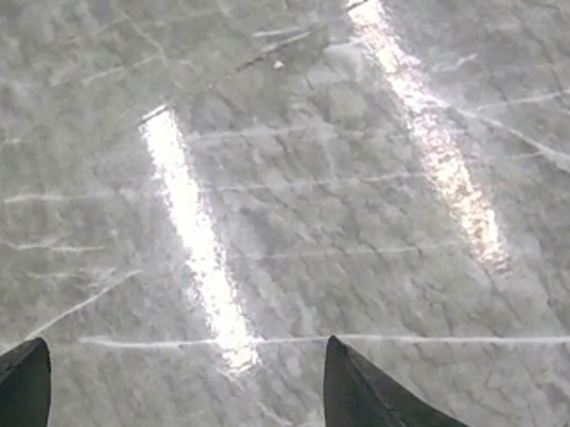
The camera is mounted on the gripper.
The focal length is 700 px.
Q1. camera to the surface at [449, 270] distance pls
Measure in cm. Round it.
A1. 31 centimetres

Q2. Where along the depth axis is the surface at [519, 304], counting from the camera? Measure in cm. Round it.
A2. 30 centimetres

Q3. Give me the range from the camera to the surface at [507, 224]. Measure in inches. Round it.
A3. 12 inches

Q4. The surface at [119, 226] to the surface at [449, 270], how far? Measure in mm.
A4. 167 millimetres

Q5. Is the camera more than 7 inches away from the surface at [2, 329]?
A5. yes

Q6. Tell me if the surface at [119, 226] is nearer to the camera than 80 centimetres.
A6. yes

